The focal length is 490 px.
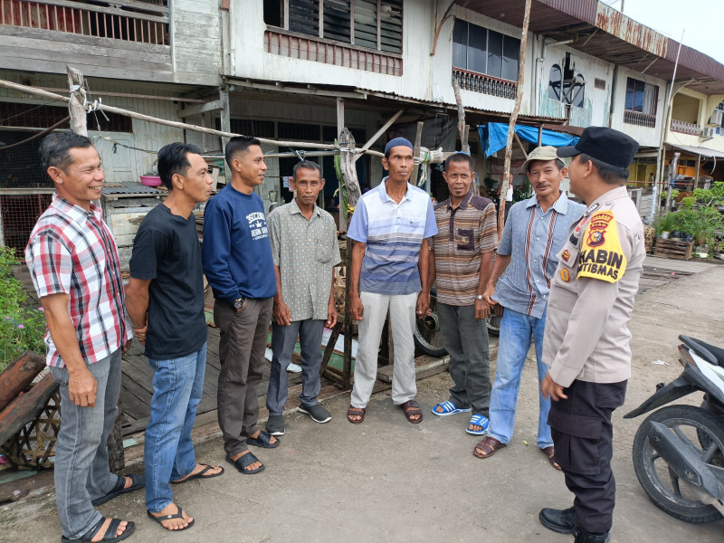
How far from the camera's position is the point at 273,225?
136 inches

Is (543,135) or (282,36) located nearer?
(282,36)

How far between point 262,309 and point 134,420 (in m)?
1.52

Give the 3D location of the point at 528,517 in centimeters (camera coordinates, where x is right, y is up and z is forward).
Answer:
(90, -134, 266)

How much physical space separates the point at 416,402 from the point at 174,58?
788cm

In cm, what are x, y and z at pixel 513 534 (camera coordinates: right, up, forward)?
(78, -136, 253)

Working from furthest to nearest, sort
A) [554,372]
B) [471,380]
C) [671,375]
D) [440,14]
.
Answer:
[440,14] → [671,375] → [471,380] → [554,372]

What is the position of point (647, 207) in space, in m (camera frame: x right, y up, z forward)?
(11.21, 2.51, 19.23)

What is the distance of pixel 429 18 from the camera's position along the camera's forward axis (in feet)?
40.6

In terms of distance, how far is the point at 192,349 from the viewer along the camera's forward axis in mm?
2547

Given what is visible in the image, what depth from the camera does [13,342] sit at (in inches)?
145

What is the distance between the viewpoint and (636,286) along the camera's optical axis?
7.36 ft

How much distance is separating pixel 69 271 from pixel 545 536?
2.63m

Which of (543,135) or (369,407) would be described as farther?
(543,135)

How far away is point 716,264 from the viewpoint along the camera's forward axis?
12.3 m

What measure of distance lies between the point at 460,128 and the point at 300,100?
370 centimetres

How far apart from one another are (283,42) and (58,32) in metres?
4.05

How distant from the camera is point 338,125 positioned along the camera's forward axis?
910cm

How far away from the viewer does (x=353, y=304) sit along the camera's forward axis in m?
3.74

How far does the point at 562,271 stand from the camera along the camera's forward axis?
2.32 m

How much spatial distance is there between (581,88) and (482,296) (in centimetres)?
1633

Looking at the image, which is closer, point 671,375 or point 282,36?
point 671,375

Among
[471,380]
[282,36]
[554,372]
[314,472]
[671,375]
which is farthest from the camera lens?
[282,36]
